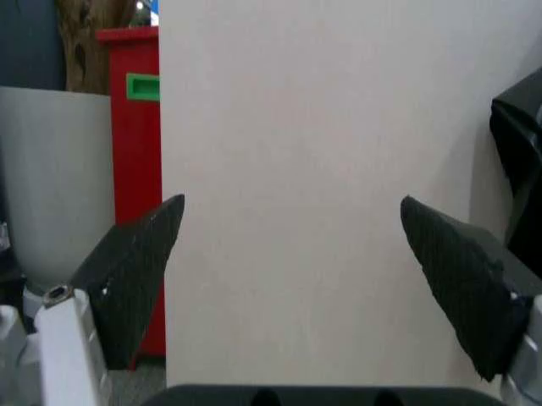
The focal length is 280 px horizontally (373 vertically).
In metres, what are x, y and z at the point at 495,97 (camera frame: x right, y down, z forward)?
(0.311, -0.111, 0.379)

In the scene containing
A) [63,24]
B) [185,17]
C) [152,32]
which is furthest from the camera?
[63,24]

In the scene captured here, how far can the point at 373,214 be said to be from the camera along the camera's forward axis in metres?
0.435

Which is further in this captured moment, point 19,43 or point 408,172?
point 19,43

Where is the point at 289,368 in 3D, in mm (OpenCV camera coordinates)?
(32, 216, 482)

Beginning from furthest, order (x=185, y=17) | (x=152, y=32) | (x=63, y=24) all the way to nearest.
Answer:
(x=63, y=24)
(x=152, y=32)
(x=185, y=17)

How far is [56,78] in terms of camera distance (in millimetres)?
885

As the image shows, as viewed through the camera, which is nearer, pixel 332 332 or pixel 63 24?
pixel 332 332

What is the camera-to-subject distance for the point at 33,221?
0.647 m

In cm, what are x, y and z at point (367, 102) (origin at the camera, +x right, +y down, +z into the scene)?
(14.4, -11.5, 41.2)

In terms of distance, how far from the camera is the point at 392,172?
424mm

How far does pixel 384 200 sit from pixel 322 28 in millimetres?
217

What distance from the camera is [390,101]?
410 mm

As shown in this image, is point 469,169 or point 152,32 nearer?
point 469,169

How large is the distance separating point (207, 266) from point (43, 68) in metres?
0.840

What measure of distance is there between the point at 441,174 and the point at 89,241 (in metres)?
0.765

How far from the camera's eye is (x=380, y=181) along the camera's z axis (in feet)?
1.402

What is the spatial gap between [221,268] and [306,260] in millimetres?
143

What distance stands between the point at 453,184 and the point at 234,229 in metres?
0.346

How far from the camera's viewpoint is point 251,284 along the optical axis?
46.4 centimetres

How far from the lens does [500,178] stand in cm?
41.7

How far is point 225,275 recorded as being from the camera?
464mm

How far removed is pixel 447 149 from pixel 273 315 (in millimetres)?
338
